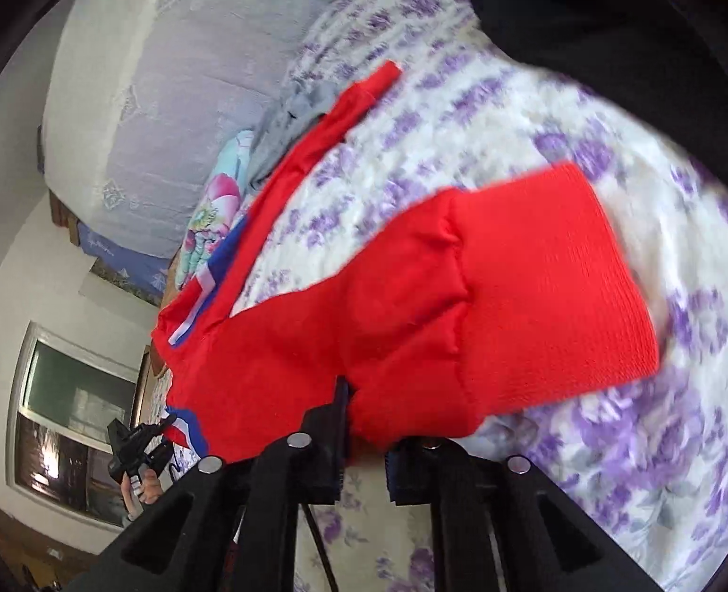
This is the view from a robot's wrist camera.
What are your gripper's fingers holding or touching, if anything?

My gripper's fingers are touching the red garment.

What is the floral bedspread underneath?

The floral bedspread is under the red garment and some other folded cloths.

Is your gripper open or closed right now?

Slightly open.

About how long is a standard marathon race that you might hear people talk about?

A standard marathon is about 42.2 kilometres long.

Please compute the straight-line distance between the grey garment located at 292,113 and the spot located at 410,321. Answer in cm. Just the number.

50.9

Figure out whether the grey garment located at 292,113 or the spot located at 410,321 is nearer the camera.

spot located at 410,321

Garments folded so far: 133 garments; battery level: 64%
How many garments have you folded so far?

I have folded 133 garments so far.

